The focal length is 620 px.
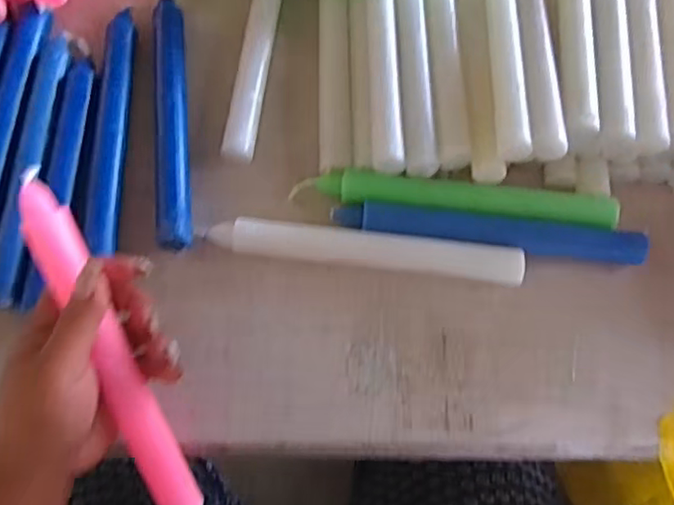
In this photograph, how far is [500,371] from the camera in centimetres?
39.7

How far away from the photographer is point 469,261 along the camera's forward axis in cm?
41.1

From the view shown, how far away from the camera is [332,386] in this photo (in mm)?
392

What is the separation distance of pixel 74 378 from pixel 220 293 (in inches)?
4.40

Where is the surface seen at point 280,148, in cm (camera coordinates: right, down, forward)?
(-4.0, -7.4, 44.4)

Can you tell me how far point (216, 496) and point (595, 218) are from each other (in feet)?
1.445

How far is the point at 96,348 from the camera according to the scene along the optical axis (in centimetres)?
33.2

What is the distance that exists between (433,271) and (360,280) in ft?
0.158

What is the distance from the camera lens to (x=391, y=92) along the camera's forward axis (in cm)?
43.1

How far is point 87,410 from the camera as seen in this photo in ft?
1.078

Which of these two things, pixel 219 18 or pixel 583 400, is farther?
pixel 219 18

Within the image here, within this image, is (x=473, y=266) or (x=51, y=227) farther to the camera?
(x=473, y=266)

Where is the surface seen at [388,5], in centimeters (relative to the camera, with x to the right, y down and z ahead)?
(3.8, -18.2, 45.9)

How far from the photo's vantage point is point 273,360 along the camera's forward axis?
15.59 inches

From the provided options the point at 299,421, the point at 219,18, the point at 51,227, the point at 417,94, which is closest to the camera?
the point at 51,227

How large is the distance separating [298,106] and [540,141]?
0.173 metres

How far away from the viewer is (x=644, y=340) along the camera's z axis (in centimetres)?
40.5

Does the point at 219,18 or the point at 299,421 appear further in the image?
the point at 219,18

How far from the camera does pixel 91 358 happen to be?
329 millimetres

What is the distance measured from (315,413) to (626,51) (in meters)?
0.325

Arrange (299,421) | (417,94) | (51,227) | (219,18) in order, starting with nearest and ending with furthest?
(51,227) < (299,421) < (417,94) < (219,18)

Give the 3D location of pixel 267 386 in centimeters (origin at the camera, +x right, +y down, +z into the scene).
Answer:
(-4.4, 8.4, 39.0)

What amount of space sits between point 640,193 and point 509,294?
0.133m
